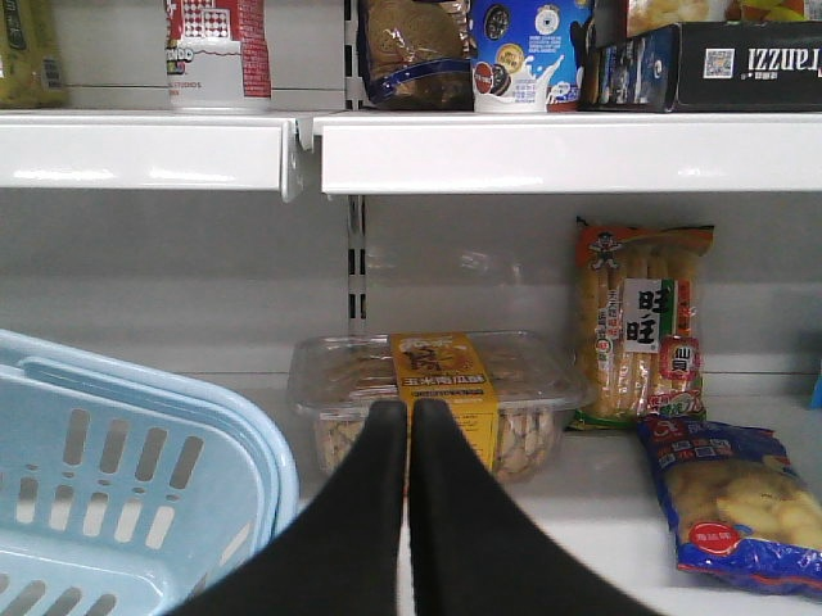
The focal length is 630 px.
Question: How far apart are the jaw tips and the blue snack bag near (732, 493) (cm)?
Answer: 41.4cm

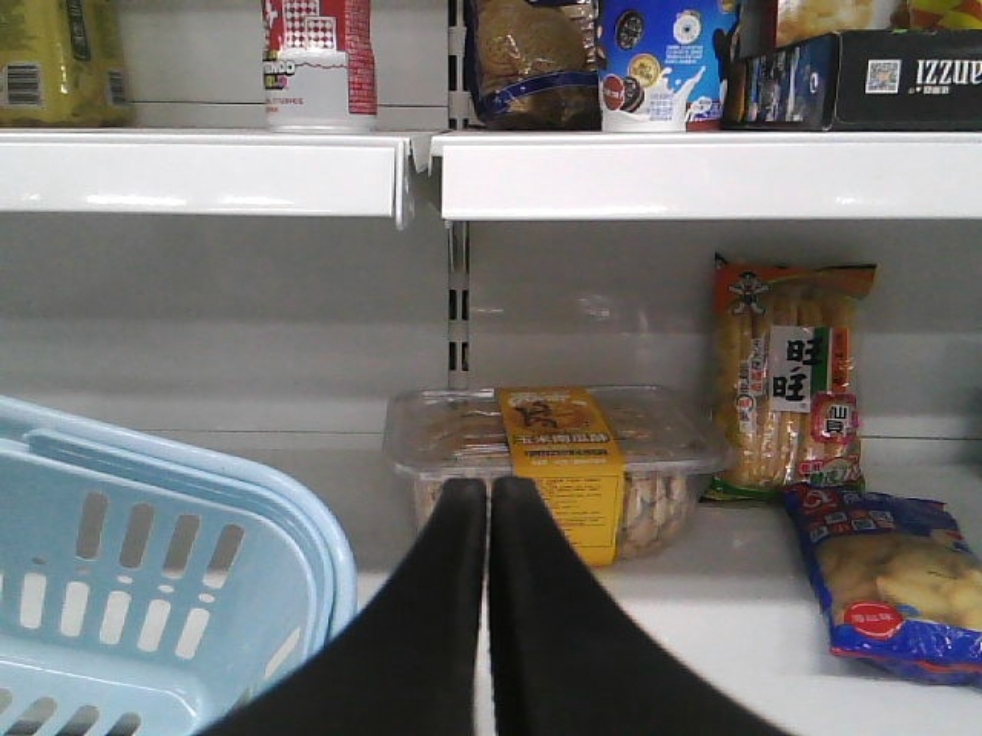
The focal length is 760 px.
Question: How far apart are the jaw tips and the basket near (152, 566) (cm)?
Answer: 24.2cm

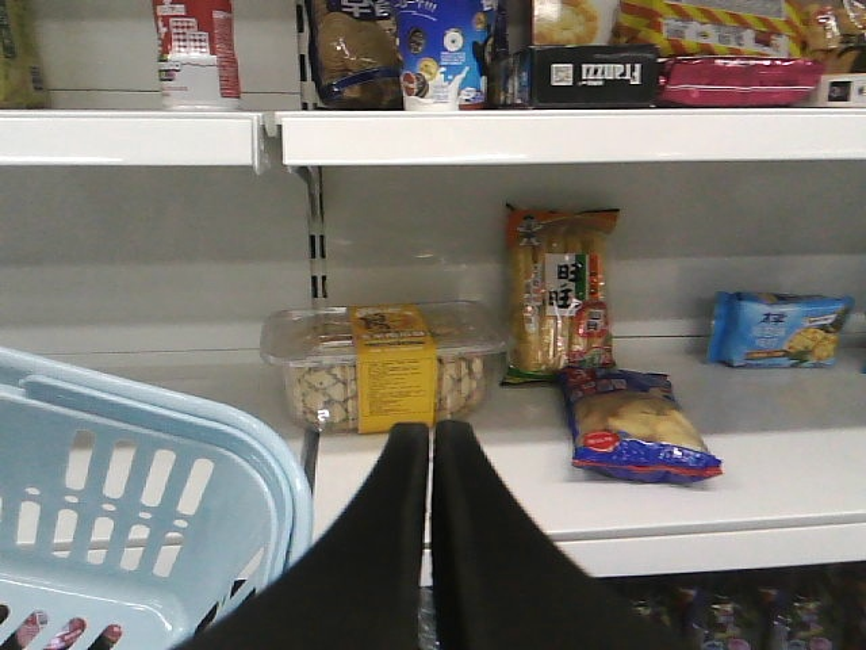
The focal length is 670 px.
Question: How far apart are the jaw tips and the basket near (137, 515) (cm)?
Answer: 24.4cm

